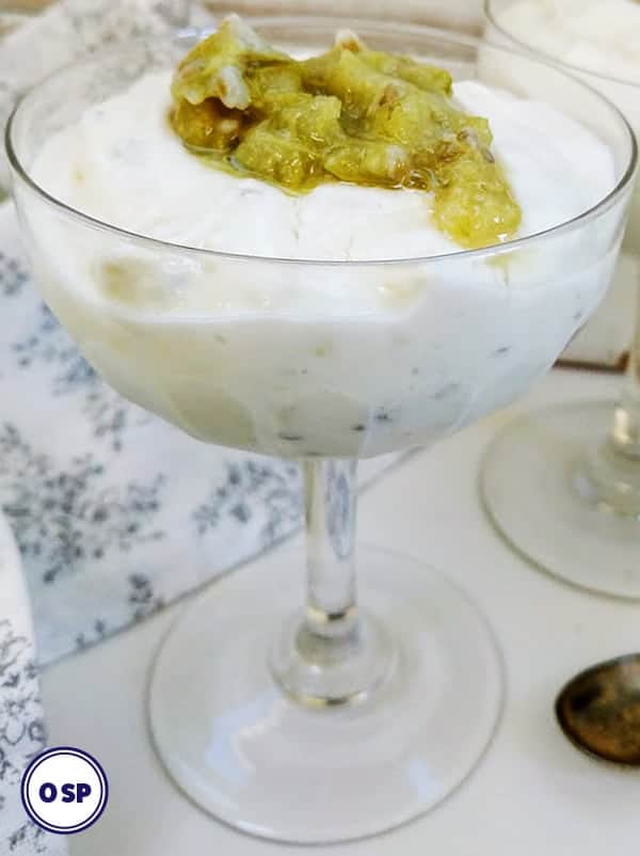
Camera distance of the white cream dessert at (310, 314) (cm)? Answer in JSON. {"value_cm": 20.7}
Test: the glass foot at (338, 741) width greater than 2.8 cm? Answer in JSON. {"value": true}
What's the span of the green fruit topping at (344, 127) along its longest direction (cm)? Answer in JSON. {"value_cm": 5.0}
